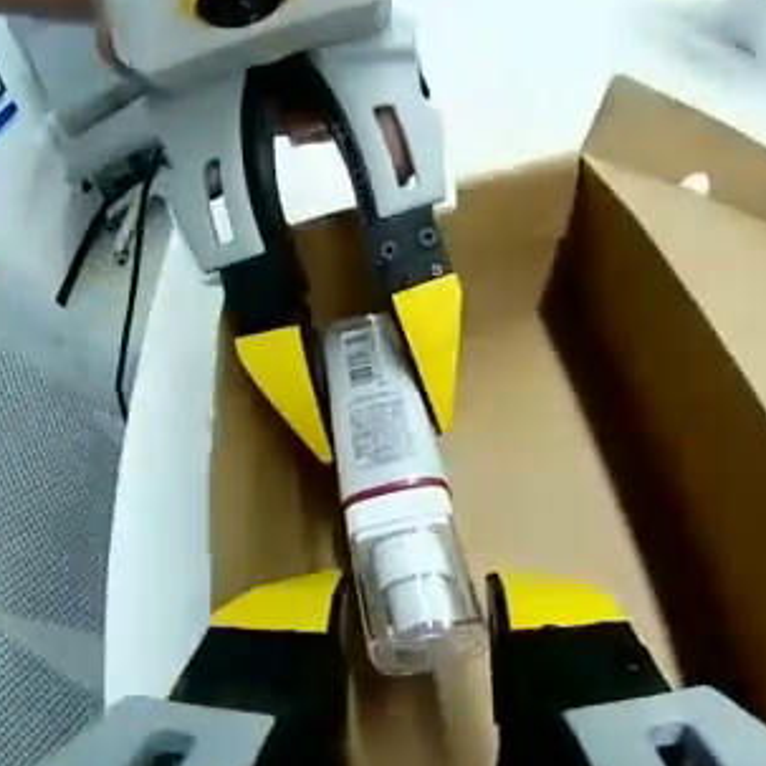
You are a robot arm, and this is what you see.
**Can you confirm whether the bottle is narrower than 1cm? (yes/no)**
no

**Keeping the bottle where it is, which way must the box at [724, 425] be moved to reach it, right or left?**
left

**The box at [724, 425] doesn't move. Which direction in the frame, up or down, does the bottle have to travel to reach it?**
up

